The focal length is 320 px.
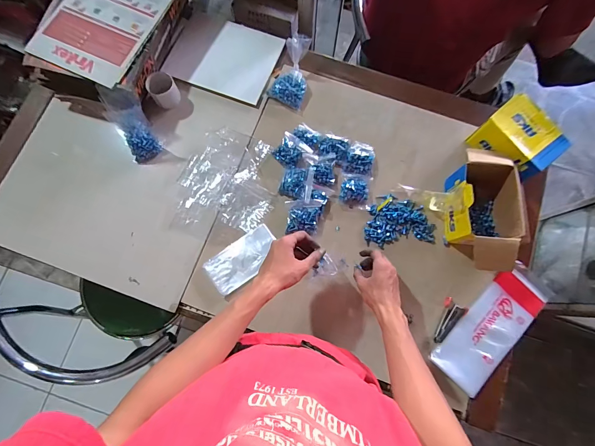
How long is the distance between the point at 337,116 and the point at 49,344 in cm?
145.1

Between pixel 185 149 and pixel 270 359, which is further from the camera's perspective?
pixel 185 149

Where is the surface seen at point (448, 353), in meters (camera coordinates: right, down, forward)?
(0.297, 0.258, 0.639)

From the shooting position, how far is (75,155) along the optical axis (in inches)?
31.65

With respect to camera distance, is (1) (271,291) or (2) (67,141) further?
(2) (67,141)

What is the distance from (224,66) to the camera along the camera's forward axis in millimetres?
774

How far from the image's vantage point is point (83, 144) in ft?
2.652

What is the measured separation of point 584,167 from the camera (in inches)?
62.98

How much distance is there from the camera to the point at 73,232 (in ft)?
2.285

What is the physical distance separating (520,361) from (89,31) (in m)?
1.826

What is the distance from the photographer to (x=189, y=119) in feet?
2.460

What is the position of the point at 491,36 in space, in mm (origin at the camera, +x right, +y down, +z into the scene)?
(511, -491, 853)

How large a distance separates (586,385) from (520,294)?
1.103 metres

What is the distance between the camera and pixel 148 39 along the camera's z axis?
26.72 inches

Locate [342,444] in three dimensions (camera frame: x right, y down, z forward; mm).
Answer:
(40, 196, 287)

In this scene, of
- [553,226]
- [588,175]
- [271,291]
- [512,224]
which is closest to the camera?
[271,291]

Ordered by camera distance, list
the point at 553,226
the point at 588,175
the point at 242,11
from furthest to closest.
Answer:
the point at 588,175
the point at 553,226
the point at 242,11

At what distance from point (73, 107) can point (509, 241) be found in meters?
0.984

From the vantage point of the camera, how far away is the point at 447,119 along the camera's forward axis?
28.55 inches

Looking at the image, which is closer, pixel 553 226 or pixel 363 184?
pixel 363 184

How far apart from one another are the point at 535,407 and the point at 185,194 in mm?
1601

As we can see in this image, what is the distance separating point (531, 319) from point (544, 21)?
2.433ft

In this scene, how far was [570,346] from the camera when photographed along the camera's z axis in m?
1.301
